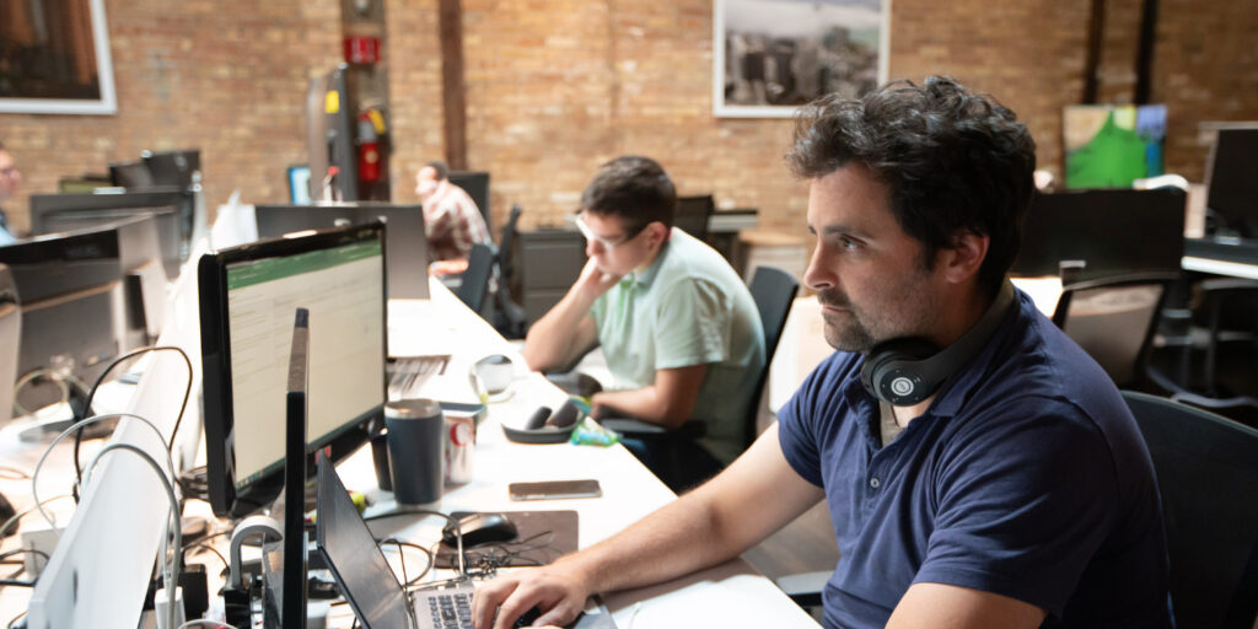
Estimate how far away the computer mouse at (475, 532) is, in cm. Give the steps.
Edges: (442, 532), (518, 532)
True span ≈ 12.0 cm
Span in pixels = 518 − 442 = 76 px
Focal length ≈ 860 px
Depth = focal length × true span / span in pixels = 860 × 12.0 / 76 = 135.8 cm
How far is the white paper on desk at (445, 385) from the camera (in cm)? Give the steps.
Edges: (417, 395), (480, 395)
True span ≈ 15.5 cm
Span in pixels = 480 − 417 = 63 px
Depth = focal length × true span / span in pixels = 860 × 15.5 / 63 = 211.6 cm
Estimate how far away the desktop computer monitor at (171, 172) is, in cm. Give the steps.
Edges: (141, 161), (202, 162)
True span ≈ 33.0 cm
Span in pixels = √((202 − 141)² + (162 − 161)²) = 61 px
Depth = focal length × true span / span in pixels = 860 × 33.0 / 61 = 465.2 cm
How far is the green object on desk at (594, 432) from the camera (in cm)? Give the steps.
Edges: (570, 436), (621, 440)
True span ≈ 10.6 cm
Span in pixels = √((621 − 570)² + (440 − 436)²) = 51 px
Depth = focal length × true span / span in pixels = 860 × 10.6 / 51 = 178.7 cm
